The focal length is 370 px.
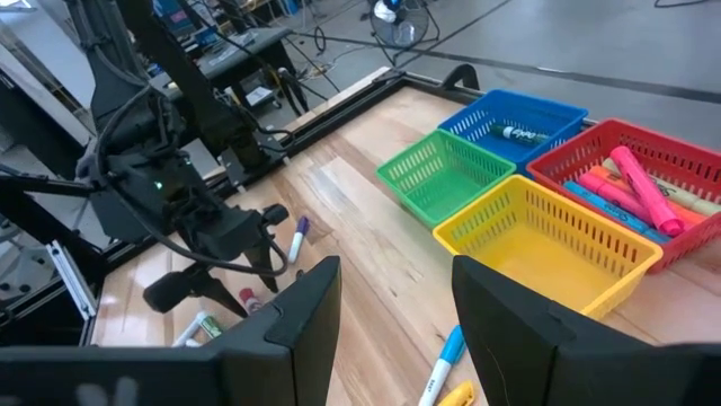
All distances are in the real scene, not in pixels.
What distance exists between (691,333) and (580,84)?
2174 millimetres

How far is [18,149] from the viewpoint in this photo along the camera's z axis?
3.591m

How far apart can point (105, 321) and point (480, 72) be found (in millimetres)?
2650

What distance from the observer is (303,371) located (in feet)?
0.215

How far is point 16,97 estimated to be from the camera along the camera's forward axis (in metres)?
3.399

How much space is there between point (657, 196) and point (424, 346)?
0.247 meters

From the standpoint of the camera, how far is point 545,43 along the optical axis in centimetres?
255.3

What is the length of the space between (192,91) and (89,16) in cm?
24.3

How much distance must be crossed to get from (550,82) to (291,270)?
222.9 centimetres

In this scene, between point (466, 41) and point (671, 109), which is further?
point (466, 41)

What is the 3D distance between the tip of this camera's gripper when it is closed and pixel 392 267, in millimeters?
327

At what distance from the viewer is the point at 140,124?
359 millimetres

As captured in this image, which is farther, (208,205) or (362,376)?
(208,205)

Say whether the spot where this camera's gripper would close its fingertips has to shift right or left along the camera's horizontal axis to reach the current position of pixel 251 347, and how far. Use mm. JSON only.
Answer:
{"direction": "left", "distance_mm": 28}

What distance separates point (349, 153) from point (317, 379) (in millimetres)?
615

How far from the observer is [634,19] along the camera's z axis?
7.607ft

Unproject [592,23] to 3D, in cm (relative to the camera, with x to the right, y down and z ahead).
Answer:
(160.6, -126.3, 251.2)

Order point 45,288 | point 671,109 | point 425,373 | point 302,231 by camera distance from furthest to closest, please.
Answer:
point 671,109 → point 45,288 → point 302,231 → point 425,373

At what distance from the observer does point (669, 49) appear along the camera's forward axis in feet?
6.430

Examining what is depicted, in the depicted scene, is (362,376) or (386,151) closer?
(362,376)

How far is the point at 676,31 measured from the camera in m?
2.048

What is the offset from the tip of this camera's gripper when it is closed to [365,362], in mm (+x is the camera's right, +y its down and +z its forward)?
(-6, 135, 245)

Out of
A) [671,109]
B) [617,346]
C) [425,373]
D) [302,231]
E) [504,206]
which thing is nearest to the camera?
[617,346]

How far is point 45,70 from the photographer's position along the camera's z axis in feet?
13.029

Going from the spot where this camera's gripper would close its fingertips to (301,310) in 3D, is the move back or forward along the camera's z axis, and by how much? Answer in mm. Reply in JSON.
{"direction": "back", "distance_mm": 38}

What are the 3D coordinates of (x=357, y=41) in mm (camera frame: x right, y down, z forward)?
(-37, -1777, 3955)

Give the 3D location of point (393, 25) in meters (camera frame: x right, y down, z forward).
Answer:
(0.304, -1.672, 3.390)
